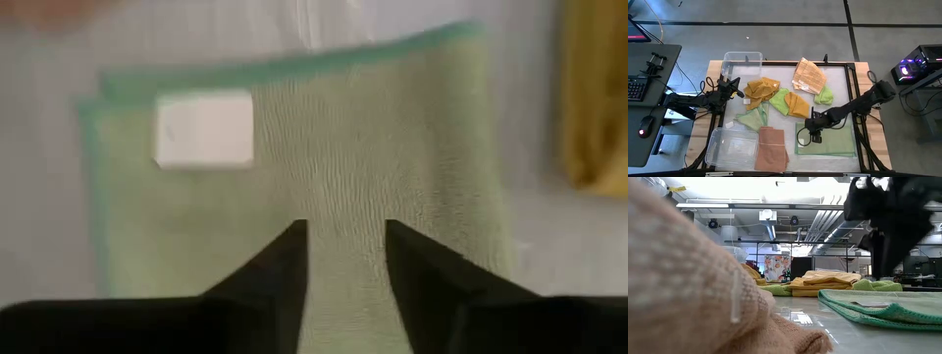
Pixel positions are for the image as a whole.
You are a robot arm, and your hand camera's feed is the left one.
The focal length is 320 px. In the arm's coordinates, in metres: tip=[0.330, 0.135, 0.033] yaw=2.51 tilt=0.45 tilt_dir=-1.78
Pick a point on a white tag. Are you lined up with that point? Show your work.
White tag: pixel (204, 128)
Spot straight below the gripper: (360, 221)
Error right in the image ≈ -0.078 m
Error up in the image ≈ 0.046 m
Image right, in the arm's axes = (cos(yaw), sin(yaw)) = (cos(2.51), sin(2.51)) = (-0.807, 0.590)
Image up, in the arm's axes = (-sin(yaw), cos(yaw)) = (-0.590, -0.807)
Move = error right × image right + error up × image up = -0.078 × (-0.807, 0.590) + 0.046 × (-0.590, -0.807) = (0.036, -0.083) m
Goal = tip + move = (0.330, 0.135) + (0.036, -0.083) = (0.366, 0.052) m
Length of the move = √(0.036² + (-0.083)²) = 0.090 m
Lined up (within 0.02 m)? 0.090 ≥ 0.02, so no
